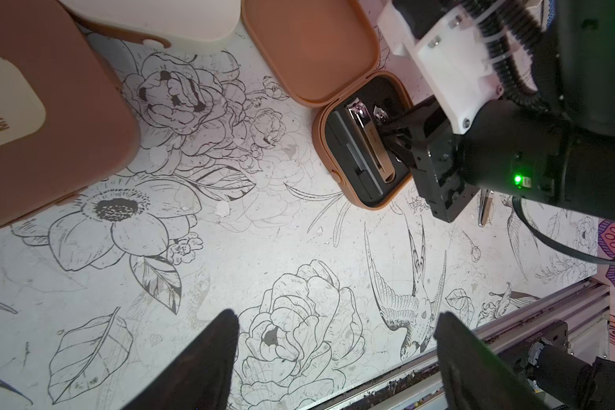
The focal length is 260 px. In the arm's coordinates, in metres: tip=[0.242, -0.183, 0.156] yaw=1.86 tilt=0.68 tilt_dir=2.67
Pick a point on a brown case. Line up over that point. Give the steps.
Brown case: at (311, 31)
Where the gripper would land: (255, 243)
Gap right in the picture ≈ 0.049 m
Gap up in the picture ≈ 0.175 m
Picture right, in the arm's axes = (cos(yaw), sin(yaw)) = (cos(1.86), sin(1.86)) = (-0.285, 0.958)
Picture up, in the arm's axes = (-sin(yaw), cos(yaw)) = (-0.958, -0.285)
Move = gap right × picture right + gap up × picture up = 0.049 × (-0.285, 0.958) + 0.175 × (-0.958, -0.285) = (-0.182, -0.003) m
Goal = tip + move = (0.242, -0.183) + (-0.182, -0.003) = (0.060, -0.186) m
Length of the move = √((-0.182)² + (-0.003)²) = 0.182 m
Lined up already (within 0.02 m)? 0.182 ≥ 0.02, so no
